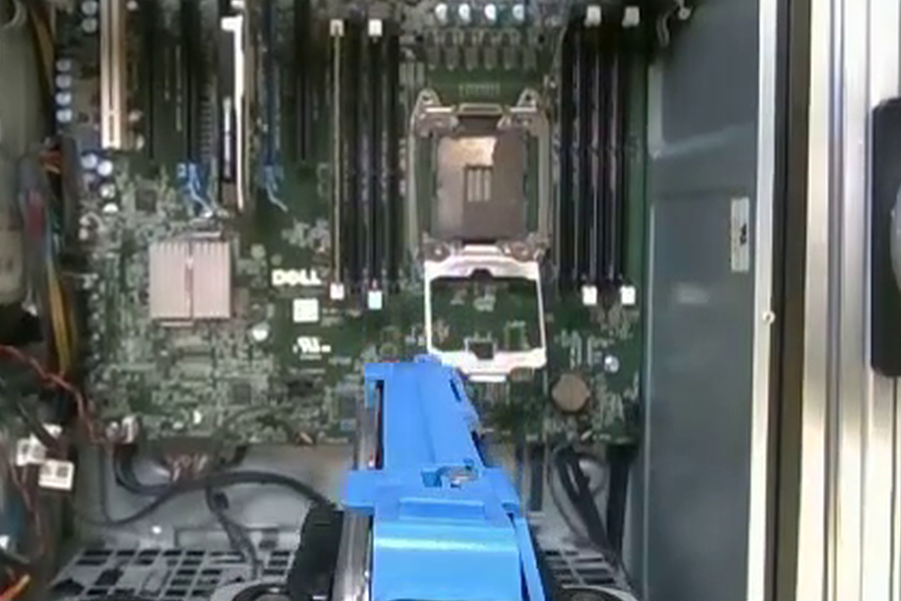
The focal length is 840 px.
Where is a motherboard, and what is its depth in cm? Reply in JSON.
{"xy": [355, 132], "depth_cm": 45.6}
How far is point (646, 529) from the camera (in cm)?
46.6
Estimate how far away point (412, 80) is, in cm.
45.6
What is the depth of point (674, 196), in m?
0.425
